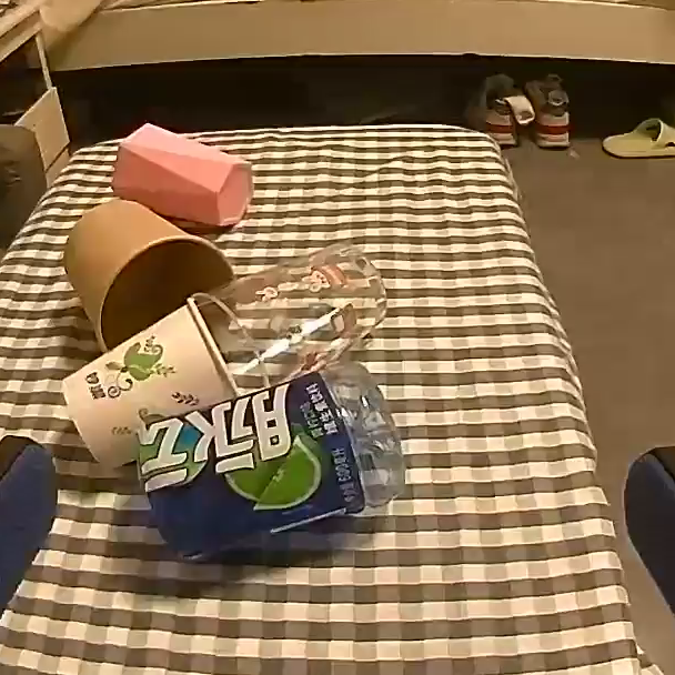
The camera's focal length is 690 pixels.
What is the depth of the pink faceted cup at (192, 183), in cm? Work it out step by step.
Physical span ≈ 10.7 cm
Edges: (118, 157), (249, 203)
Span in pixels = √((249 − 118)² + (203 − 157)²) = 139 px
Depth = focal length × physical span ÷ span in pixels = 690 × 10.7 ÷ 139 = 53.1 cm
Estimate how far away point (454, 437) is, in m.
0.348
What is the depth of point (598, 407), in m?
0.983
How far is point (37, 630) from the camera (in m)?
0.259
